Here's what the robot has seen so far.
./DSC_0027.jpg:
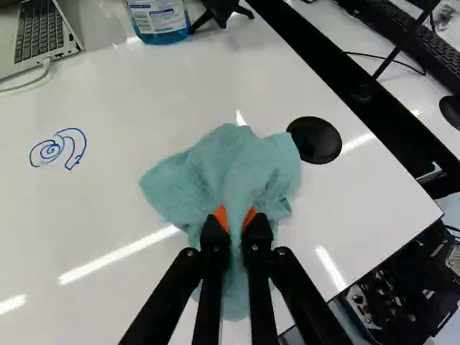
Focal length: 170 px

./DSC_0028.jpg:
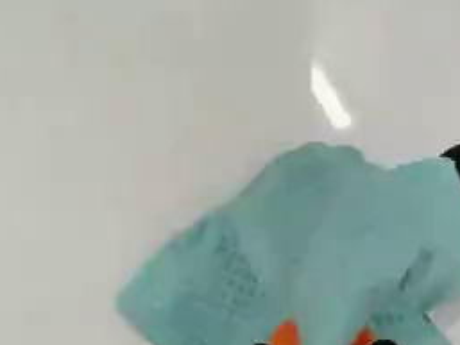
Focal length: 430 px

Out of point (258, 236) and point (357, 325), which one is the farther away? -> point (258, 236)
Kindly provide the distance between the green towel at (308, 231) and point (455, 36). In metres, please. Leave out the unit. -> 0.240
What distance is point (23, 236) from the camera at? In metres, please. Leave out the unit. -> 0.299
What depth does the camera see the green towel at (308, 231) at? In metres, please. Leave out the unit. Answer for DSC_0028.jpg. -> 0.185
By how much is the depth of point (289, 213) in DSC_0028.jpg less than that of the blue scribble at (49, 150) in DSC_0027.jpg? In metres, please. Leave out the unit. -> 0.053
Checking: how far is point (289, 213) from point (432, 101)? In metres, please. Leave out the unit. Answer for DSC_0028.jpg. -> 0.171
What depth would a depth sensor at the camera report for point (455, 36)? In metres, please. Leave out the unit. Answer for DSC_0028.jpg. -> 0.328
